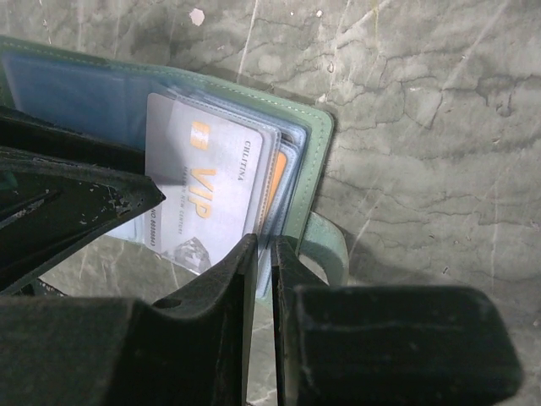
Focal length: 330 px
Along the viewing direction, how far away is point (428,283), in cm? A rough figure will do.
13 cm.

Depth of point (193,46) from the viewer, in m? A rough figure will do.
0.14 m.

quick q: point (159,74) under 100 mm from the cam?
No.

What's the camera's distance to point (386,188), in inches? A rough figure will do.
5 in.

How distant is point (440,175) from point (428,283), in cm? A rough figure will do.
4 cm.

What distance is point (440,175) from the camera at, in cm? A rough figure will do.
11 cm.

